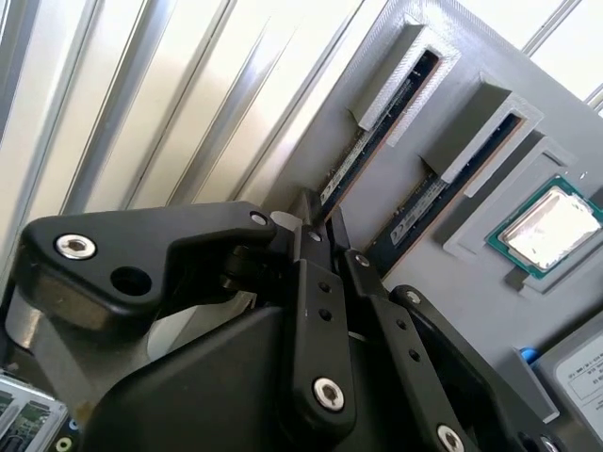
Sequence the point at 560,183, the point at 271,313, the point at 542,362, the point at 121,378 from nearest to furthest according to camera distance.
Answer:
the point at 121,378, the point at 271,313, the point at 560,183, the point at 542,362

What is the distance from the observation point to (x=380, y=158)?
15.2cm

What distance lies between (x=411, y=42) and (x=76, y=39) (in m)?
0.121

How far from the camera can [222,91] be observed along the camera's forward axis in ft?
0.480

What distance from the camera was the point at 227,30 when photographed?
0.136 m

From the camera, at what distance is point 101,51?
13.9cm

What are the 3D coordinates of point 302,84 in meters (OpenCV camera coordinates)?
(0.001, -0.055, 0.144)

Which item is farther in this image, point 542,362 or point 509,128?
point 542,362

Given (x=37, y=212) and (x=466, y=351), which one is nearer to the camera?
(x=466, y=351)

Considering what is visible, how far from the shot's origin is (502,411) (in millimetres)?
83

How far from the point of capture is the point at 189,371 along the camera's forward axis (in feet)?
0.203

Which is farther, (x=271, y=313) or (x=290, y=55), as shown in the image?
(x=290, y=55)

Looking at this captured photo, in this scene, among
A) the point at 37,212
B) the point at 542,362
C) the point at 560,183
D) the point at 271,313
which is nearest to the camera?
the point at 271,313

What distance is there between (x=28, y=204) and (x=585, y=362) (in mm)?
275

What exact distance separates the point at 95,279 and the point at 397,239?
117 mm

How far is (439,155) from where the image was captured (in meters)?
0.140

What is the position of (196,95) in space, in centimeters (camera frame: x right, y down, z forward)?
(-4.1, -5.1, 14.7)

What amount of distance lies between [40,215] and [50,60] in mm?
72

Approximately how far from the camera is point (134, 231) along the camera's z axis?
0.077 meters

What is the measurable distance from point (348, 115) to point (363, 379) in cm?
10.2

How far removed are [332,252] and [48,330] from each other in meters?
0.083

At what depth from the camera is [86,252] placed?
0.214ft

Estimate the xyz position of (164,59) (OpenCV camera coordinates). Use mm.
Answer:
(-52, -63, 141)
